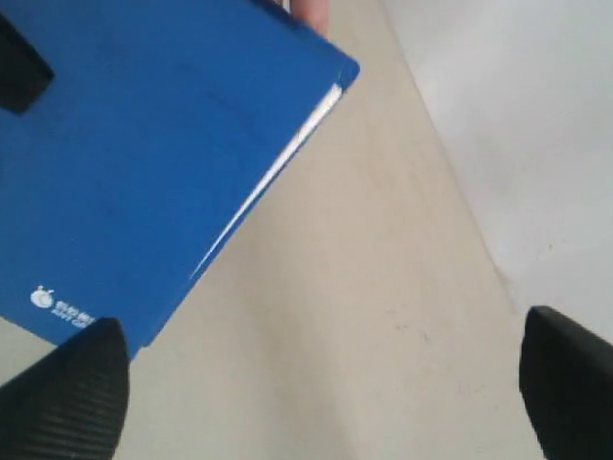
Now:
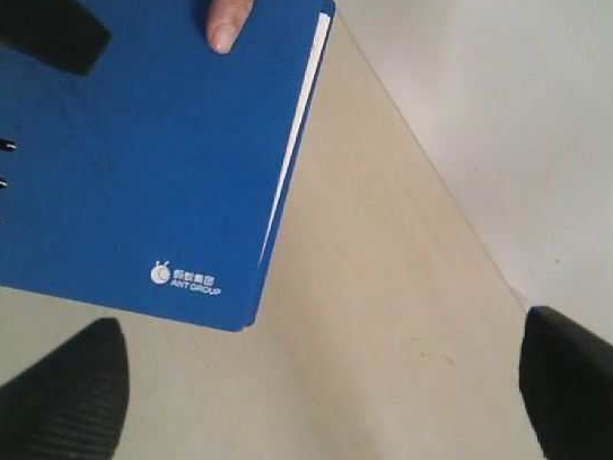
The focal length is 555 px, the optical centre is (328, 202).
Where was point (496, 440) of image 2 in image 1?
[463, 421]
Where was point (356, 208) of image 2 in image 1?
[347, 166]
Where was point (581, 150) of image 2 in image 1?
[596, 132]
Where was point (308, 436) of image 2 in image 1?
[271, 402]
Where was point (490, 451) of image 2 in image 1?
[456, 432]
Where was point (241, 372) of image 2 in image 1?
[206, 328]
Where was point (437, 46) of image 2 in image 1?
[455, 0]
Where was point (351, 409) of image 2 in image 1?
[319, 377]
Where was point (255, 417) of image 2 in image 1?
[217, 377]
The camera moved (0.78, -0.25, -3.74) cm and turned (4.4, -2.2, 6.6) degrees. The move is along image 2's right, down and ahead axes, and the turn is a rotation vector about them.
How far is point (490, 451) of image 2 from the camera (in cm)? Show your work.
Match in image 1: (456, 432)
Lens distortion: small
With the camera's turn undone = (456, 432) rotated by (-4.4, 2.2, -6.6) degrees = (513, 468)
Parallax in x = 513 − 490 = 23 px
Pixels from centre = 513 − 328 = 185 px
Depth = (focal length × move right − pixels from centre × move ahead) / parallax = (555 × 0.78 − 185 × (-3.74)) / 23 = (432.9 − (-691.9)) / 23 = 1124.8 / 23 = 48.9 cm
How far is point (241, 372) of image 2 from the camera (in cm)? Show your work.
Match in image 1: (206, 328)
Lens distortion: small
With the camera's turn undone = (206, 328) rotated by (-4.4, 2.2, -6.6) degrees = (244, 385)
Parallax in y = 385 − 372 = 13 px
Pixels from centre = 385 − 202 = 183 px
Depth = (focal length × move down − pixels from centre × move ahead) / parallax = (555 × (-0.25) − 183 × (-3.74)) / 13 = (-138.75 − (-684.42)) / 13 = 545.67 / 13 = 42.0 cm
